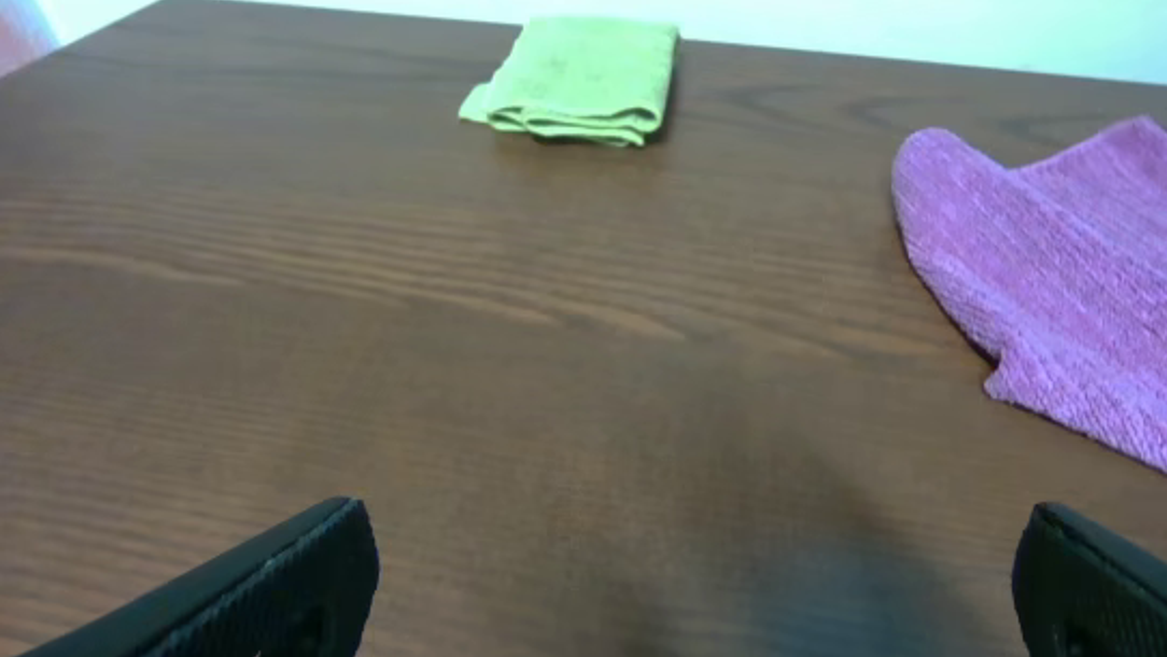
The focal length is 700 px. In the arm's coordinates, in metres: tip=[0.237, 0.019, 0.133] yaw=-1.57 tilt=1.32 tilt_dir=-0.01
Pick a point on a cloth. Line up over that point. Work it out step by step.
Cloth: at (582, 80)
Where the gripper would land: below the picture
Offset right in the picture ~ -0.067 m
Offset up in the picture ~ 0.388 m
Picture right, in the arm's axes = (cos(yaw), sin(yaw)) = (cos(-1.57), sin(-1.57)) = (0.001, -1.000)
Picture up, in the arm's axes = (-sin(yaw), cos(yaw)) = (1.000, 0.001)
Move = offset right * picture right + offset up * picture up = -0.067 * (0.001, -1.000) + 0.388 * (1.000, 0.001) = (0.388, 0.067) m
Goal = tip + move = (0.237, 0.019) + (0.388, 0.067) = (0.625, 0.086) m
Distance to move = sqrt(0.388**2 + 0.067**2) = 0.394 m
Lined up before the move (within 0.02 m)? 0.394 >= 0.02, so no
